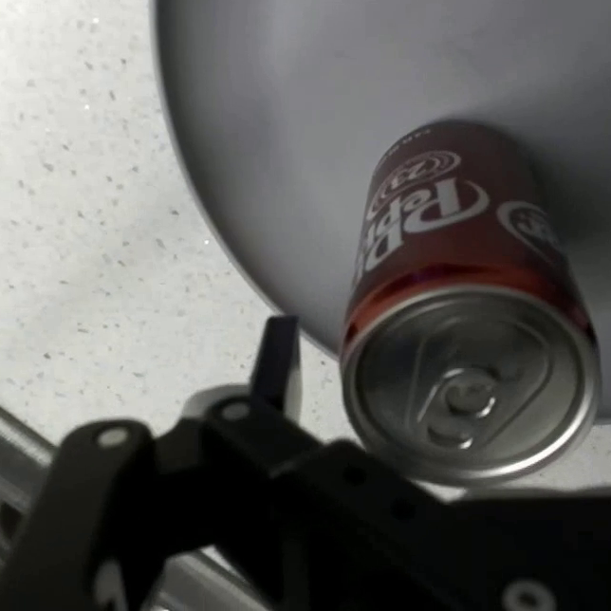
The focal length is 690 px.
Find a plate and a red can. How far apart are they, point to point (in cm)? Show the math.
Plate: pixel (304, 42), depth: about 21.6 cm
Red can: pixel (459, 222), depth: about 15.3 cm
Gap in the image plane: about 7.2 cm
Depth gap = 21.6 - 15.3 = 6.3 cm
Straight-line distance = sqrt(gap in the image plane^2 + depth gap^2) = sqrt(7.2^2 + 6.3^2) = 9.6 cm
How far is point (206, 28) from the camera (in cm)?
21.0
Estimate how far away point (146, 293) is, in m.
0.266
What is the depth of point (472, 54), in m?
0.216
